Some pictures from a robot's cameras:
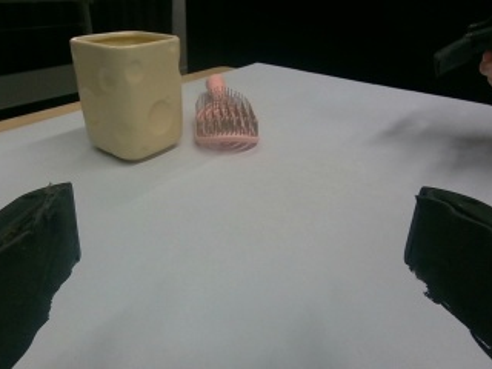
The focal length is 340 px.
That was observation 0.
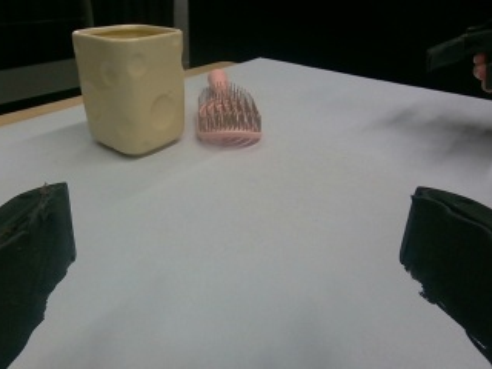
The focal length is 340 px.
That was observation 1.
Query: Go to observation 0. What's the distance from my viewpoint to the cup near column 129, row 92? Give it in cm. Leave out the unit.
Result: 29.2
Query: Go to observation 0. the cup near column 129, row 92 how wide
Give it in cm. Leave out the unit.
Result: 9.7
